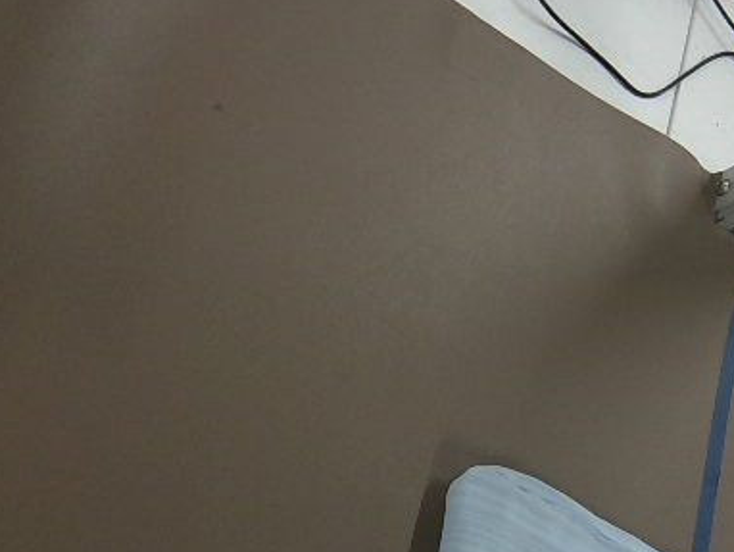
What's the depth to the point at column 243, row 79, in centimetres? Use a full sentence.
The distance between the lens and the point at column 243, row 79 is 36.9 cm.

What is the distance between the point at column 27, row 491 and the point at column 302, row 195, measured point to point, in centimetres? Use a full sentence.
The segment joining the point at column 27, row 491 and the point at column 302, row 195 has a length of 14.9 cm.

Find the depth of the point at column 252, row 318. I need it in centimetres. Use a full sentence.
The distance between the lens and the point at column 252, row 318 is 34.0 cm.

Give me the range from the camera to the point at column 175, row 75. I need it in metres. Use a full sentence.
In camera coordinates, the point at column 175, row 75 has a depth of 0.357 m.

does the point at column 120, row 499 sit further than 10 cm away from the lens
Yes

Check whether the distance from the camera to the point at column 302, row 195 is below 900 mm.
Yes

